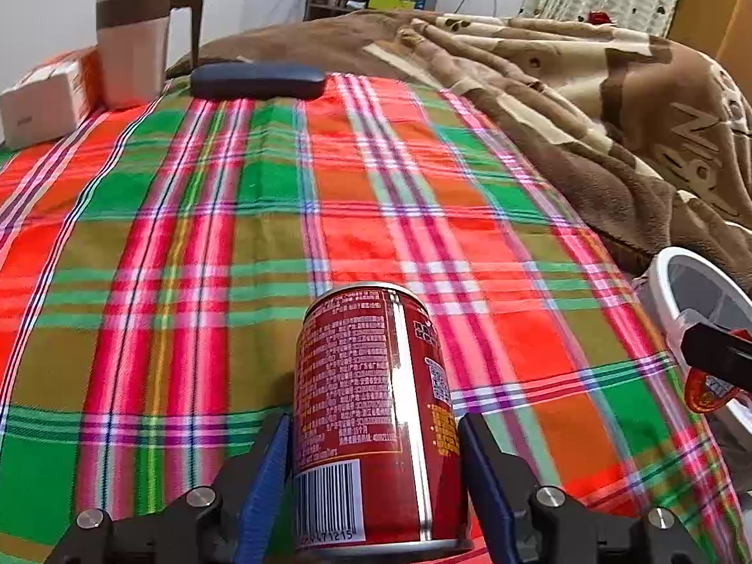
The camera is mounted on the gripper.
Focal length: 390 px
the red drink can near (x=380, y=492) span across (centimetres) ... 4.5
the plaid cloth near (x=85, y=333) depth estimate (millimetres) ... 149
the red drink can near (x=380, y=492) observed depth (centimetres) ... 8.6
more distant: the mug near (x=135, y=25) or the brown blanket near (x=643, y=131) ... brown blanket
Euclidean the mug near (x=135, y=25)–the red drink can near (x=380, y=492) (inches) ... 17.2
